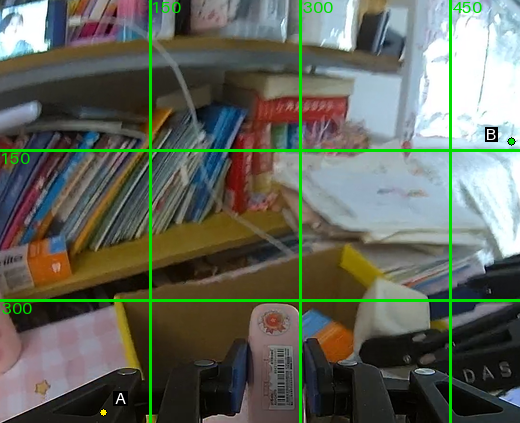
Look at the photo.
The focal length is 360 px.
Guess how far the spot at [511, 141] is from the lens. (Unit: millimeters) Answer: 1646
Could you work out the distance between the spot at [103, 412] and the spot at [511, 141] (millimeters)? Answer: 2206
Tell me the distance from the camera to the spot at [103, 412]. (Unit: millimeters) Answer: 66
